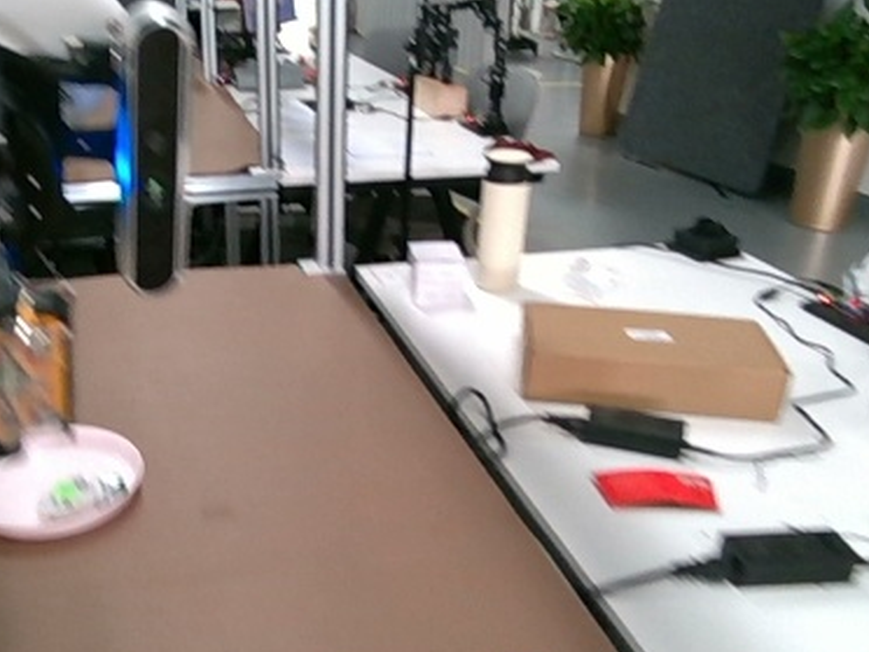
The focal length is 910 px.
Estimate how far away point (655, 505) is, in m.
0.899
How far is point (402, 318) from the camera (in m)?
1.324
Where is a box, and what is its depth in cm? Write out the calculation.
Pixel: (587, 356)
Opposite edges: (523, 351), (788, 372)
Apparent size = √((788 − 523)² + (372 − 351)²) = 266 px
Actual size ≈ 29.7 cm
Depth = focal length × actual size / apparent size = 910 × 29.7 / 266 = 101.6 cm
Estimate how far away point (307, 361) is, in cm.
118.8
